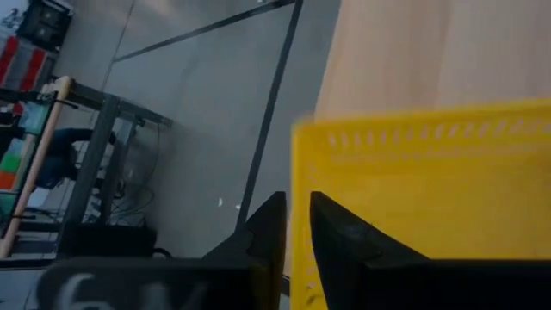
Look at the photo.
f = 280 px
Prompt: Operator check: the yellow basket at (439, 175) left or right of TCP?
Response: Right

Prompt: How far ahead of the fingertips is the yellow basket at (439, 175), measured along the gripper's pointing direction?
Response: Roughly 8.6 centimetres

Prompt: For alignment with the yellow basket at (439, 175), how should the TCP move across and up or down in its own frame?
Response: 10.6 centimetres right; 2.5 centimetres down

